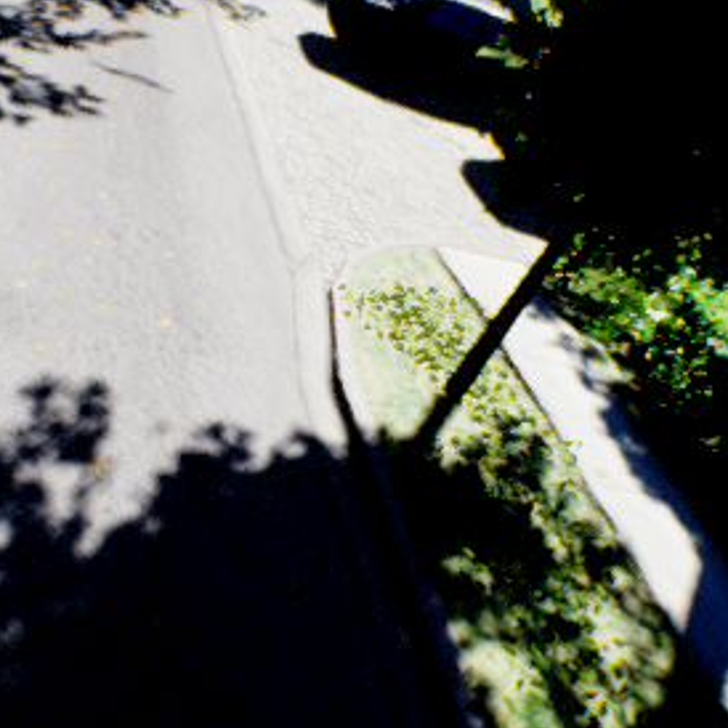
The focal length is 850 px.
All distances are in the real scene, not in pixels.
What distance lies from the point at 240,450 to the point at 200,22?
954 centimetres

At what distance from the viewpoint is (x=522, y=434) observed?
7.83m

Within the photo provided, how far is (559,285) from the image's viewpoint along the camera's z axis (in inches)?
439

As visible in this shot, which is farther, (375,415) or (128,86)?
(128,86)

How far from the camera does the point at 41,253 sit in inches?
270

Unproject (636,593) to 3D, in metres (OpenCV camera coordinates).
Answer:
(1.94, 1.68, 6.91)

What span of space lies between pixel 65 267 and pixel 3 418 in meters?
1.94

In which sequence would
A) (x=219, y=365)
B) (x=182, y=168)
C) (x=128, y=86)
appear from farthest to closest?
(x=128, y=86), (x=182, y=168), (x=219, y=365)

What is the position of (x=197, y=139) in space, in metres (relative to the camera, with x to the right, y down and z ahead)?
(-2.00, -2.70, 9.86)

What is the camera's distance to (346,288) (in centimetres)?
852

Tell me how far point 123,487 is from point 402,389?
293 centimetres

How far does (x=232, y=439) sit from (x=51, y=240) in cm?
252

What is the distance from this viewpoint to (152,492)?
5.50 metres

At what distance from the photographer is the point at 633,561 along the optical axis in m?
7.21

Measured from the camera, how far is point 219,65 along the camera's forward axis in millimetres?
12122

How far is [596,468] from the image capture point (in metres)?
8.00

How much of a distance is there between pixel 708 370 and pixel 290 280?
402 cm

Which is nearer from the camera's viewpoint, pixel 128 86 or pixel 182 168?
pixel 182 168

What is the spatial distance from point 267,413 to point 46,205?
9.59ft

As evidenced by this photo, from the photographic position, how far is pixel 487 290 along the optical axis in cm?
989

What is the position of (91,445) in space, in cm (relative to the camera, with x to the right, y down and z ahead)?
(-186, 54, 555)

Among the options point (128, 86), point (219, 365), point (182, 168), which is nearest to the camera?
point (219, 365)
